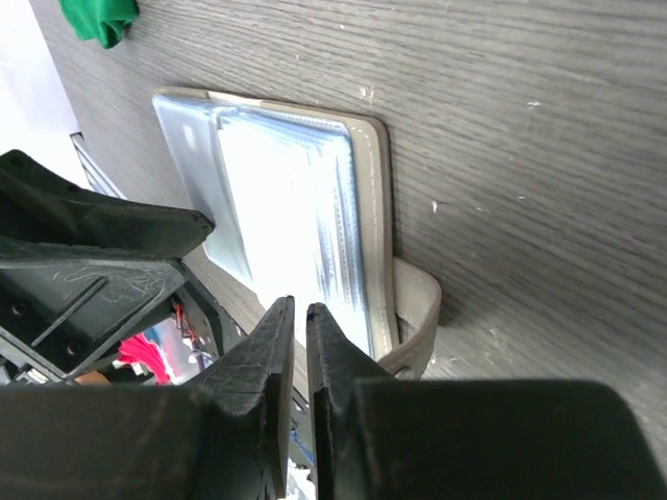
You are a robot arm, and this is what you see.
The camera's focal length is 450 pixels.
> Find the distance between the spot at <15, 154> and the camera. Measure in cm.
23.0 cm
> How far away from the viewer does the spot at <380, 215> sit? Measure in cm.
12.7 cm
> Estimate how far from the lens the spot at <106, 278> is. Measure in cm.
19.1 cm
